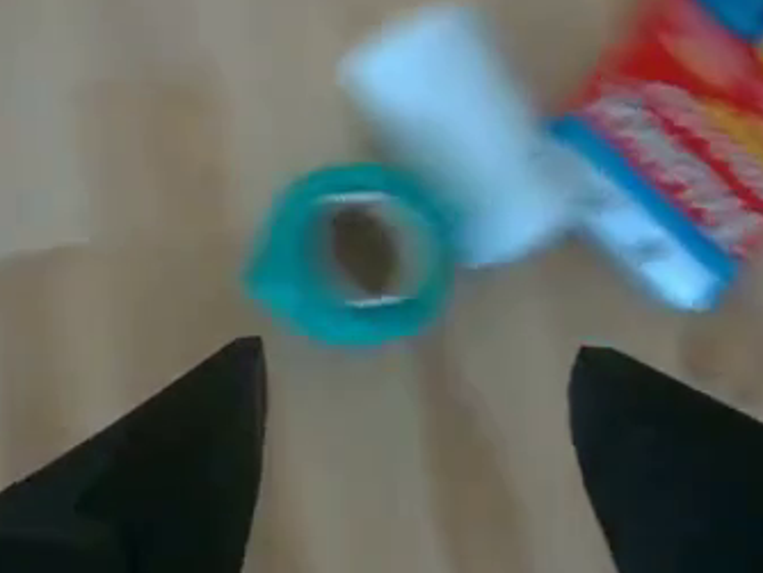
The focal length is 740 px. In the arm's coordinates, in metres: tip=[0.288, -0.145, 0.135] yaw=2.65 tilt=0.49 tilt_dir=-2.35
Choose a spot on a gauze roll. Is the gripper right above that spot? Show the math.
Gauze roll: at (448, 133)
Spot straight below the gripper: (331, 350)
Error right in the picture ≈ 0.026 m
Error up in the picture ≈ 0.057 m
Picture right, in the arm's axes = (cos(yaw), sin(yaw)) = (cos(2.65), sin(2.65)) = (-0.882, 0.472)
Picture up, in the arm's axes = (-sin(yaw), cos(yaw)) = (-0.472, -0.882)
Move = error right · picture right + error up · picture up = 0.026 · (-0.882, 0.472) + 0.057 · (-0.472, -0.882) = (-0.050, -0.038) m
Target = tip + move = (0.288, -0.145) + (-0.050, -0.038) = (0.238, -0.183) m
Length of the move = √((-0.050)² + (-0.038)²) = 0.063 m
Lined up (within 0.02 m)? 0.063 ≥ 0.02, so no
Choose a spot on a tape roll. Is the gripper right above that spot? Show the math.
Tape roll: at (350, 254)
Spot straight below the gripper: (331, 350)
Error right in the picture ≈ 0.005 m
Error up in the picture ≈ 0.029 m
Picture right, in the arm's axes = (cos(yaw), sin(yaw)) = (cos(2.65), sin(2.65)) = (-0.882, 0.472)
Picture up, in the arm's axes = (-sin(yaw), cos(yaw)) = (-0.472, -0.882)
Move = error right · picture right + error up · picture up = 0.005 · (-0.882, 0.472) + 0.029 · (-0.472, -0.882) = (-0.018, -0.023) m
Target = tip + move = (0.288, -0.145) + (-0.018, -0.023) = (0.270, -0.168) m
Length of the move = √((-0.018)² + (-0.023)²) = 0.029 m
Lined up (within 0.02 m)? 0.029 ≥ 0.02, so no
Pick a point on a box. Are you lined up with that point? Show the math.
Box: at (748, 85)
Spot straight below the gripper: (331, 350)
Error right in the picture ≈ 0.121 m
Error up in the picture ≈ 0.077 m
Picture right, in the arm's axes = (cos(yaw), sin(yaw)) = (cos(2.65), sin(2.65)) = (-0.882, 0.472)
Picture up, in the arm's axes = (-sin(yaw), cos(yaw)) = (-0.472, -0.882)
Move = error right · picture right + error up · picture up = 0.121 · (-0.882, 0.472) + 0.077 · (-0.472, -0.882) = (-0.143, -0.011) m
Target = tip + move = (0.288, -0.145) + (-0.143, -0.011) = (0.145, -0.156) m
Length of the move = √((-0.143)² + (-0.011)²) = 0.143 m
Lined up (within 0.02 m)? 0.143 ≥ 0.02, so no
